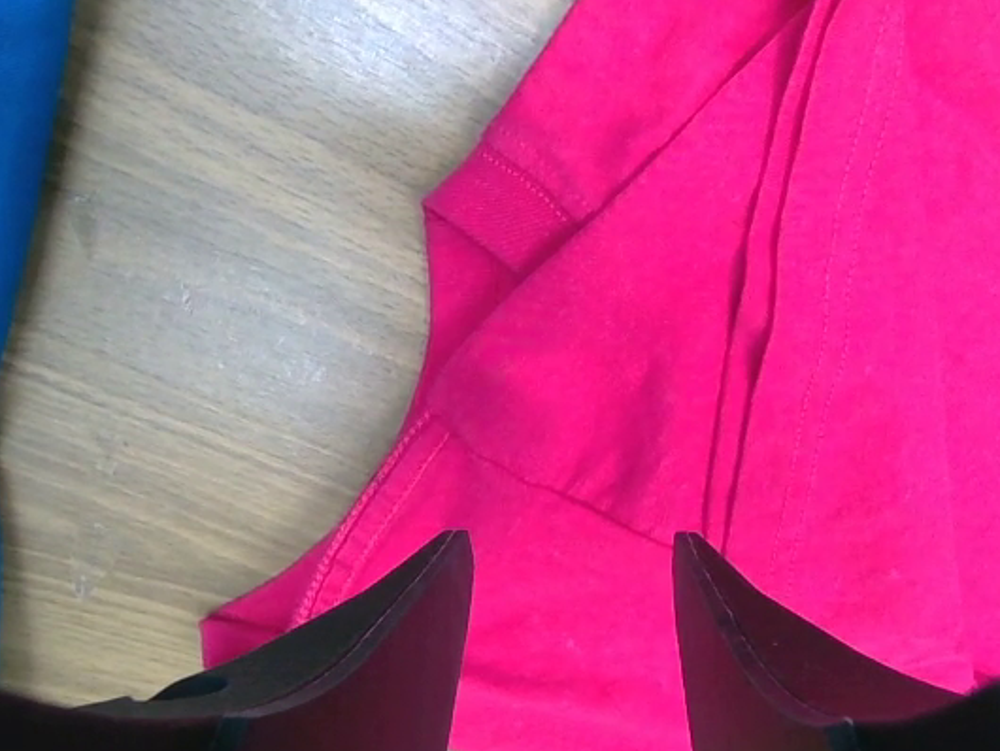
[request] quick check: the red cloth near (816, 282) left or right of the tool tip
[reply] I'd say right.
[request] Let me know the depth of the red cloth.
[reply] It's about 8.0 inches away.
